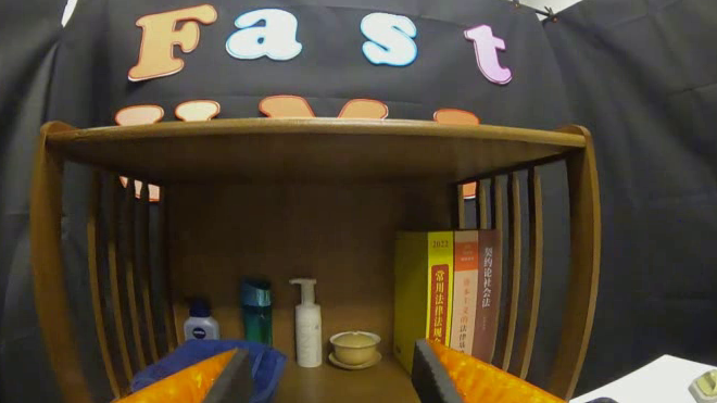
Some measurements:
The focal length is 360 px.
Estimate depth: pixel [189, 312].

That's 55.4 centimetres.

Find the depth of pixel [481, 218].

Estimated at 57.9 centimetres.

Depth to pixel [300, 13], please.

It's roughly 110.9 centimetres from the lens.

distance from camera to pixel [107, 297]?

I'd say 37.0 centimetres.

